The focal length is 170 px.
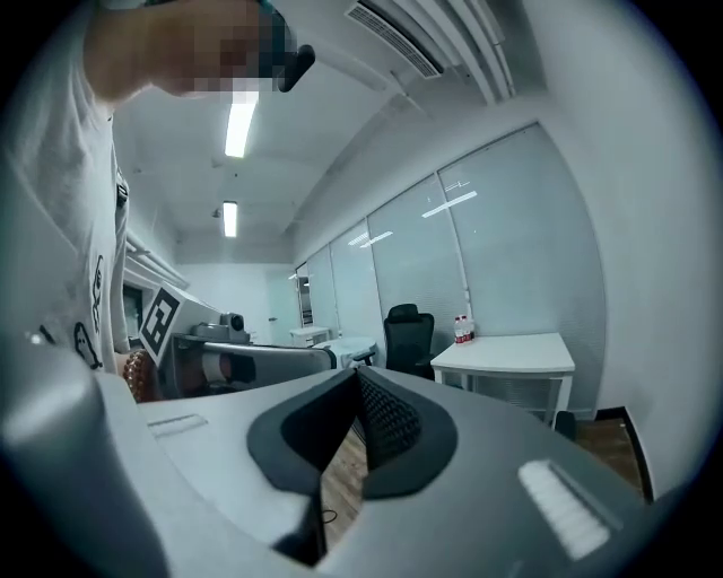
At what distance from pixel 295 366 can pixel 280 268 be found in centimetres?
475.7

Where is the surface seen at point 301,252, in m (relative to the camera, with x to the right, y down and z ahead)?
(-1.521, -0.868, 4.075)

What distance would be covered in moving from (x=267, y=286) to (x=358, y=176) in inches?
133.88

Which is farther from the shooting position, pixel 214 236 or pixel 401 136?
pixel 214 236

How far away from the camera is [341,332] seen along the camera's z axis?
2.936 meters

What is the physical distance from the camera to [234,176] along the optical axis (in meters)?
1.979

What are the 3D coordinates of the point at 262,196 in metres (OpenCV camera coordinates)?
(-1.822, -1.653, 2.665)

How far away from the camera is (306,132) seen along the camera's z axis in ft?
5.296

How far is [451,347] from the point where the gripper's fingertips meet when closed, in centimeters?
132.2

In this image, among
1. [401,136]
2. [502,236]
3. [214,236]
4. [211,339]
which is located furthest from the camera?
[214,236]

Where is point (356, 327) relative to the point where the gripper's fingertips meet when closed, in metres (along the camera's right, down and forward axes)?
(-0.084, 0.585, 2.520)

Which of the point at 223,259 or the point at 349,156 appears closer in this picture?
the point at 349,156

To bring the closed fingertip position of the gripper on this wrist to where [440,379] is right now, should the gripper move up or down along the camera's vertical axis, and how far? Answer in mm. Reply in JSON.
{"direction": "down", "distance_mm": 543}

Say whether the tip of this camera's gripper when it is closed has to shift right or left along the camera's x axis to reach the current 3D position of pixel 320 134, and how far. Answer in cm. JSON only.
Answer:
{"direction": "left", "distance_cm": 52.0}

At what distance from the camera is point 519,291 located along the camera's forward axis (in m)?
1.035

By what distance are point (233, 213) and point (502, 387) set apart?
389.2cm

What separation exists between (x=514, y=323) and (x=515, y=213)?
0.851 metres

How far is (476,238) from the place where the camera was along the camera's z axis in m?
1.272

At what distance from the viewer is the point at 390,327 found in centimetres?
170.4

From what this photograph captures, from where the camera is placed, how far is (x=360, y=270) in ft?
8.032

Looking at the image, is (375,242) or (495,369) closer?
(495,369)

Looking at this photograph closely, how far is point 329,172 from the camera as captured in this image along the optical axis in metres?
2.621

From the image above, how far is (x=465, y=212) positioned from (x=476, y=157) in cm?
53.7

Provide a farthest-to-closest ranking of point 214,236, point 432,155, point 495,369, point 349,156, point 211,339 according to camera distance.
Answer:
point 214,236, point 349,156, point 432,155, point 495,369, point 211,339

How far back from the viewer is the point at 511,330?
1083 millimetres

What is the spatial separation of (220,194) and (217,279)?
2091 mm

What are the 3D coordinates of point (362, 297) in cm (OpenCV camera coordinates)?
(-0.3, 15.0, 247.5)
